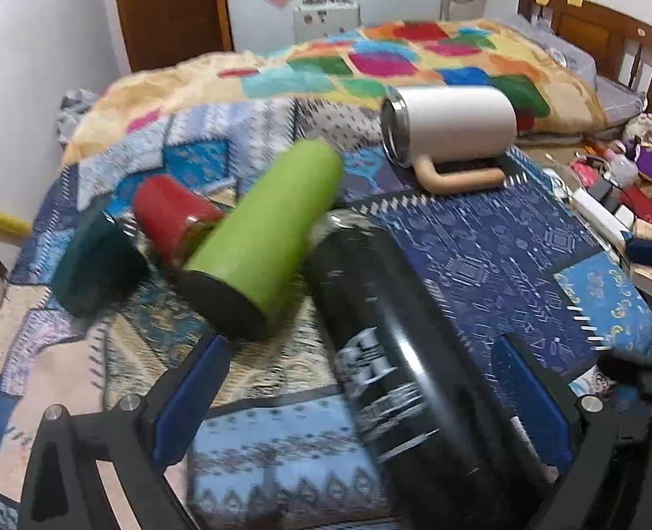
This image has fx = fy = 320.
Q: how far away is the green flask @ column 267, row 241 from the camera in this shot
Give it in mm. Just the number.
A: 193
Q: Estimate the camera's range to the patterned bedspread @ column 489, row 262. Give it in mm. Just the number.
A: 230
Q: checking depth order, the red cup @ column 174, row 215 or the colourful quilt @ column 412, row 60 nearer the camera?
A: red cup
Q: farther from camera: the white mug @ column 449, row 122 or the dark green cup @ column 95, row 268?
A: white mug
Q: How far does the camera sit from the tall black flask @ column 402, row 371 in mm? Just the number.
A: 122
